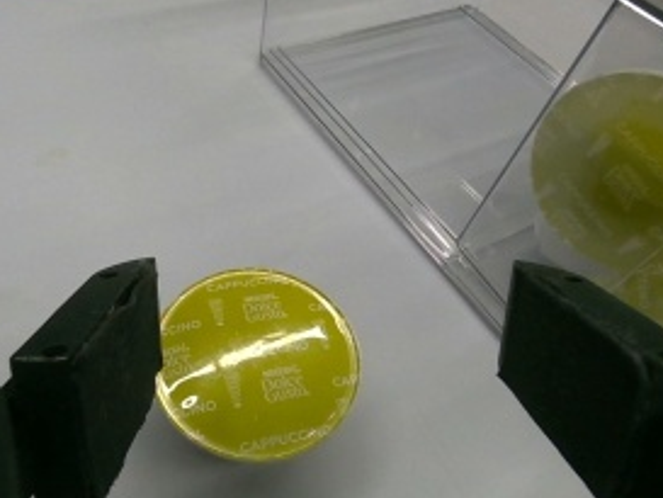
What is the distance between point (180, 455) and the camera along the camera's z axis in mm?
213

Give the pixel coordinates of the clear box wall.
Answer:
[445,132]

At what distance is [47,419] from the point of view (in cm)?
6.5

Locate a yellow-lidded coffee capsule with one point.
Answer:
(258,363)

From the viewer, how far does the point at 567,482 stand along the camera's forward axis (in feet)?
0.83

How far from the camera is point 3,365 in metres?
0.22
